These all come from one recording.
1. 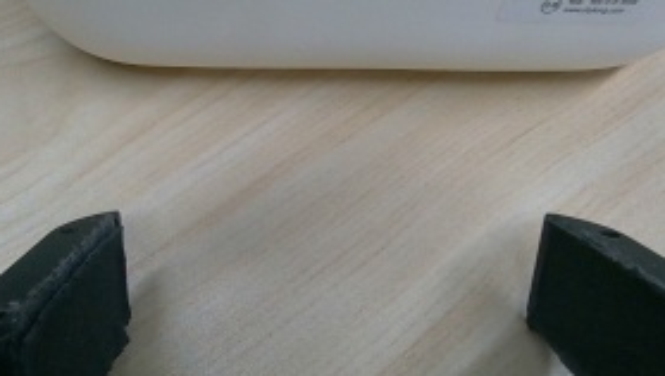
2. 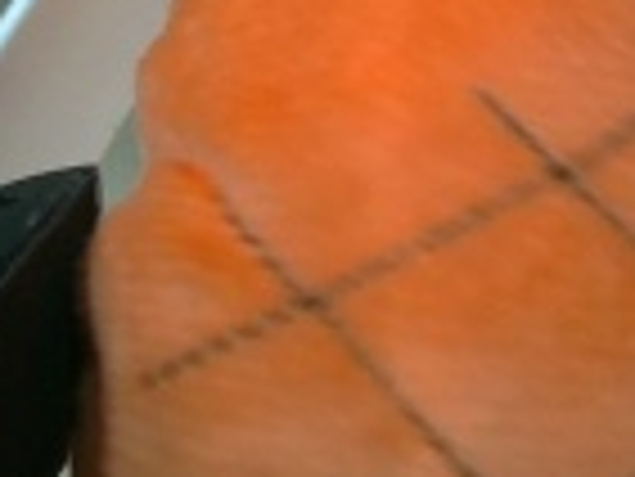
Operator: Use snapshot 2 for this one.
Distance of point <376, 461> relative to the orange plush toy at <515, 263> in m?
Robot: I get 0.016 meters.
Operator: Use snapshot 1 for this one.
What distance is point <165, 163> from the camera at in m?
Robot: Close to 0.148 meters.
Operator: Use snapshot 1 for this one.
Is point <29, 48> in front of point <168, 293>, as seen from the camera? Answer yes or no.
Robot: No.
